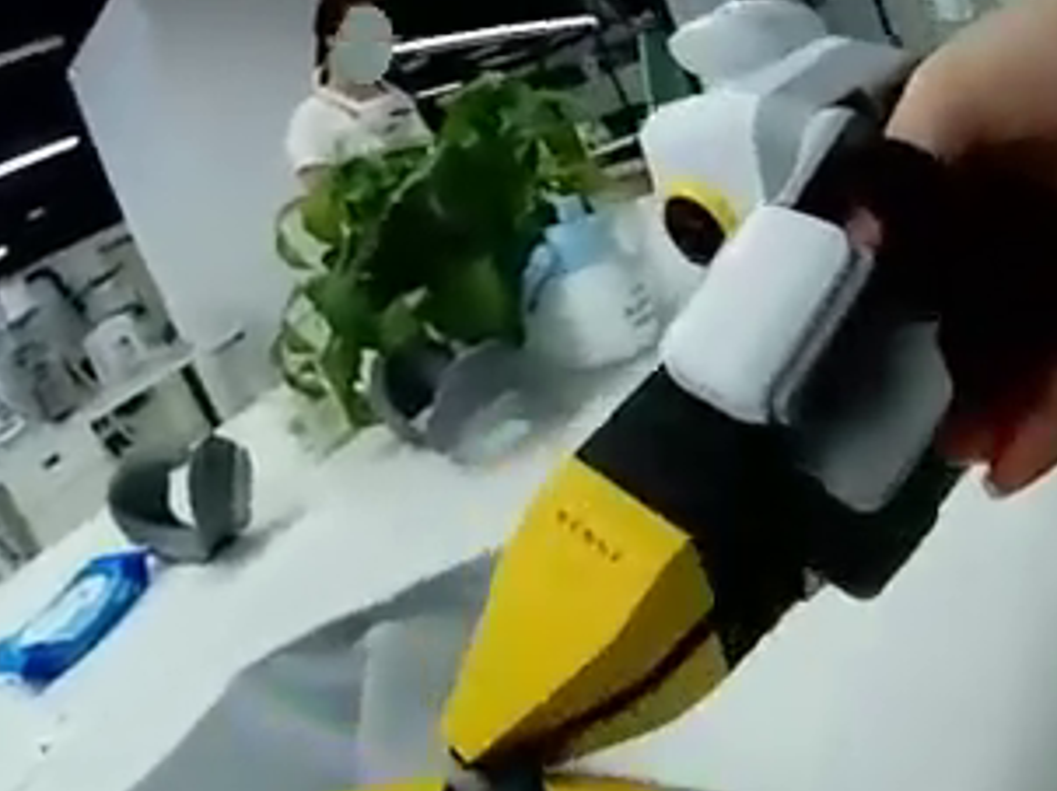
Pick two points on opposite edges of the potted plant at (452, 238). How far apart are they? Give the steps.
Actual span ≈ 38.5 cm
Endpoints: (273, 347), (591, 155)
Span in pixels = √((591 − 273)² + (347 − 155)²) = 371 px
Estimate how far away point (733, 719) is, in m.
0.259
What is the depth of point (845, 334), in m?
0.103
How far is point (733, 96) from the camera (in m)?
0.155
